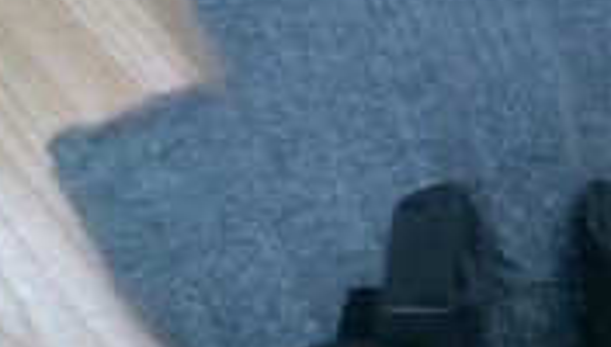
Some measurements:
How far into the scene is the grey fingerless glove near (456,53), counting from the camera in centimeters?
10.0 centimeters.
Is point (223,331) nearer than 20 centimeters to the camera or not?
Yes.
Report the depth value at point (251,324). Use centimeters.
9.7 centimeters.
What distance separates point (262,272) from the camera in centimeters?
9.9 centimeters.
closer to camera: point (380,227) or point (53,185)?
Point (380,227).
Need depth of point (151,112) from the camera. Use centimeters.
10.6 centimeters.
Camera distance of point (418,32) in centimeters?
10.3 centimeters.
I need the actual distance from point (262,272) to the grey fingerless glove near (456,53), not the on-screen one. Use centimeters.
3.8 centimeters.
